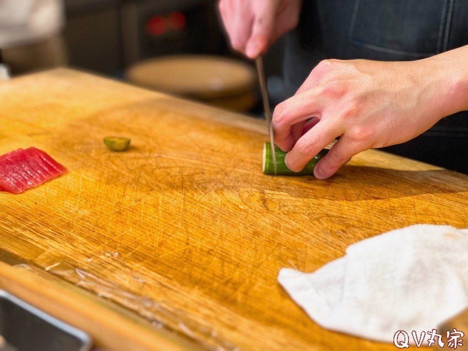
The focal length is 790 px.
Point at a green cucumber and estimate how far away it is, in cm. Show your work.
Location: (283, 164)
Endpoints: (263, 160), (315, 164)
Span in pixels = sqrt((315 - 263)^2 + (164 - 160)^2) = 52 px
Physical span: about 5.4 cm
Depth = focal length * physical span / span in pixels = 790 * 5.4 / 52 = 82.0 cm
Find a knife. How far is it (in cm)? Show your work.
Location: (266, 108)
Endpoints: (258, 55), (275, 174)
Span in pixels = sqrt((275 - 258)^2 + (174 - 55)^2) = 120 px
Physical span: about 12.5 cm
Depth = focal length * physical span / span in pixels = 790 * 12.5 / 120 = 82.3 cm
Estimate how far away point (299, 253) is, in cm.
68.9
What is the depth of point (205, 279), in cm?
65.6
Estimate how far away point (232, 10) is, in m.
0.934
